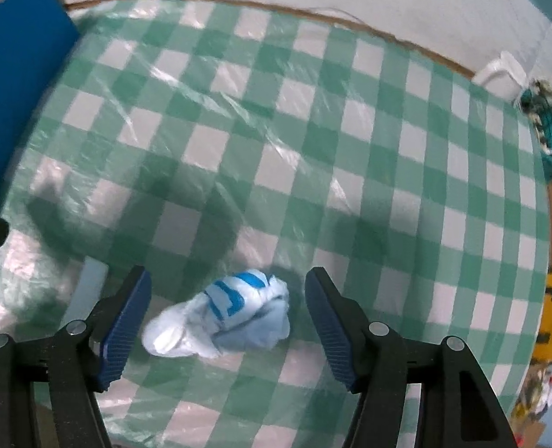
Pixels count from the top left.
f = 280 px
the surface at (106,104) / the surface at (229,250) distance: 16.5 centimeters.
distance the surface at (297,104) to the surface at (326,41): 7.8 centimeters.
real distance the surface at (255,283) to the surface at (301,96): 16.4 centimeters.
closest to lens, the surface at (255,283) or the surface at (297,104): The surface at (255,283).
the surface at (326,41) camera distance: 23.0 centimeters.
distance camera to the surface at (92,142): 19.2 centimeters.
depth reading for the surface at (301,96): 23.0 centimeters.
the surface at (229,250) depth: 20.4 centimeters.
